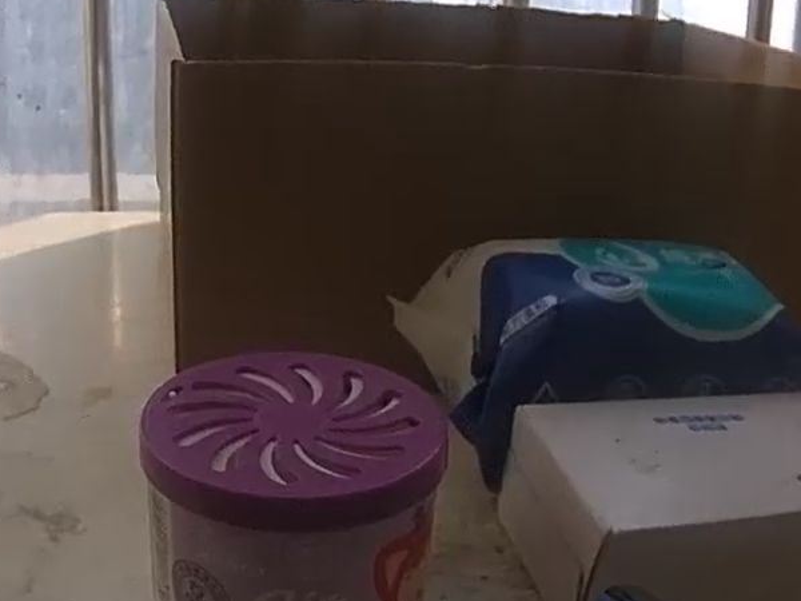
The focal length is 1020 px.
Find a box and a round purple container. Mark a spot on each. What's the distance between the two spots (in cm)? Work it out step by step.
Box: at (753, 510), depth: about 20.7 cm
Round purple container: at (294, 474), depth: about 19.4 cm
Gap in the image plane: about 10.3 cm
Depth gap = 20.7 - 19.4 = 1.3 cm
Straight-line distance = sqrt(gap in the image plane^2 + depth gap^2) = sqrt(10.3^2 + 1.3^2) = 10.4 cm
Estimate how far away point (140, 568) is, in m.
0.245
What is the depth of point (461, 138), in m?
0.293
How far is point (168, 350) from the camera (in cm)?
36.1
